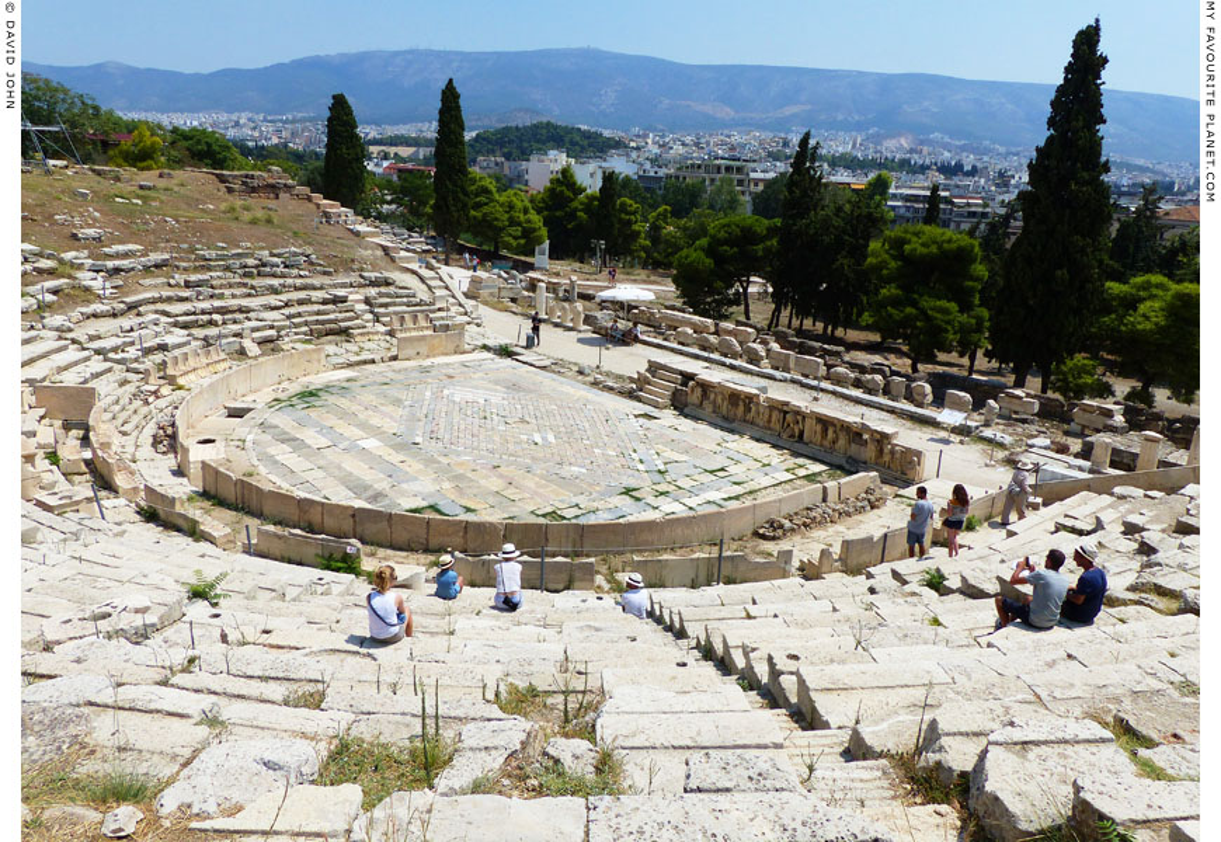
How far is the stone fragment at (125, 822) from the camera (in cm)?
405.1
